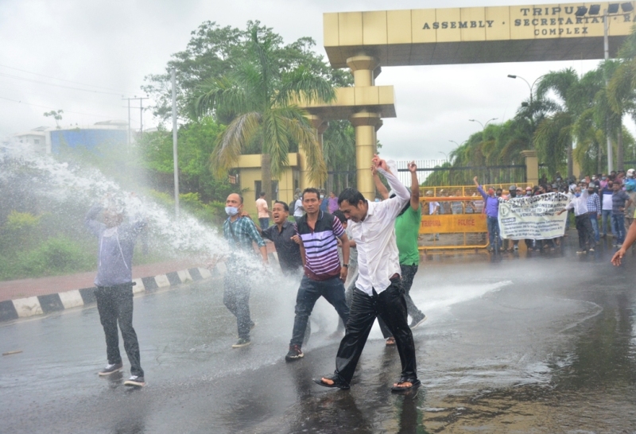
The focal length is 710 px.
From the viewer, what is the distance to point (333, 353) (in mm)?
7031

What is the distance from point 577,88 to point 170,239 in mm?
20851

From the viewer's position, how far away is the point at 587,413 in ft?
15.2

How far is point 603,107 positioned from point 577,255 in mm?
12730

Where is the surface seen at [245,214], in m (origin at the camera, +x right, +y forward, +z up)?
(-0.79, 7.73, 0.03)

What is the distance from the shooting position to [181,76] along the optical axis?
49.0 m

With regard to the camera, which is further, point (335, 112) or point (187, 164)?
point (187, 164)

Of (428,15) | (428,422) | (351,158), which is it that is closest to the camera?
(428,422)

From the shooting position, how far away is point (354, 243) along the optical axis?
7.17 m

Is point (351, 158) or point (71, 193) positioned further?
point (351, 158)

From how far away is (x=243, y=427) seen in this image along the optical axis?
15.4ft

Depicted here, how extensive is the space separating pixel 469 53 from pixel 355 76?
516cm

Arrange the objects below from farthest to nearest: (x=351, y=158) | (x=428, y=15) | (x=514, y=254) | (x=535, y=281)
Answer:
1. (x=351, y=158)
2. (x=428, y=15)
3. (x=514, y=254)
4. (x=535, y=281)

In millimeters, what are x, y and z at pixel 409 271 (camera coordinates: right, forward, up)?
(999, 7754, -593)

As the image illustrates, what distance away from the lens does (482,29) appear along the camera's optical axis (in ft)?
98.8

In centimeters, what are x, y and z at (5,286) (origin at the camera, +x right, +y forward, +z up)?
(-606, 1383, -135)

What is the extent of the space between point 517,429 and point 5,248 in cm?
1526

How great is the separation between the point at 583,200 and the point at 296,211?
29.6ft

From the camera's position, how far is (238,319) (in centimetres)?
755

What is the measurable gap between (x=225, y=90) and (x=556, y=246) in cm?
1225

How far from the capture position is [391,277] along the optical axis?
561 cm

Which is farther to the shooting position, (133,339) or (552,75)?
(552,75)

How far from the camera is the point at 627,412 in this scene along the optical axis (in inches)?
181
